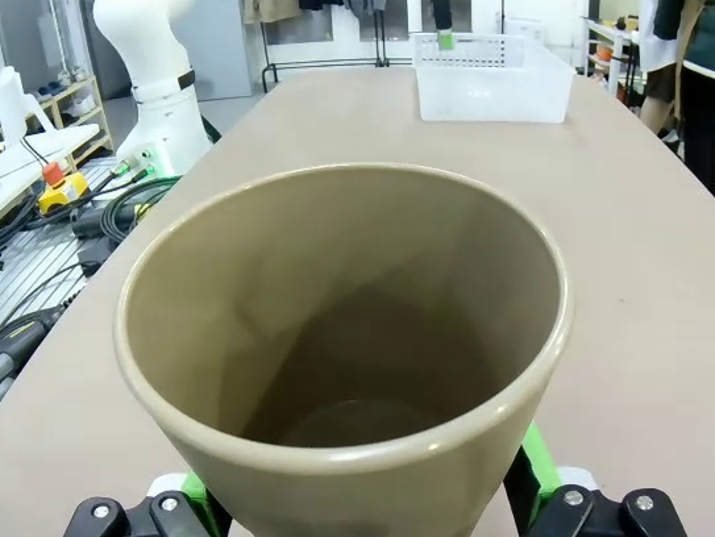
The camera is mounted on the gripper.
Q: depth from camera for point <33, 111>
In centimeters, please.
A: 90 centimeters
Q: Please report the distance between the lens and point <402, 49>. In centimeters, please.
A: 362 centimeters
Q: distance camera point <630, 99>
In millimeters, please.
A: 2339 millimeters
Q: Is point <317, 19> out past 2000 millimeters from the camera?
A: yes
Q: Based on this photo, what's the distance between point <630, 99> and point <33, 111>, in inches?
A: 110 inches
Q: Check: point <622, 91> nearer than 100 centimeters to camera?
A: no
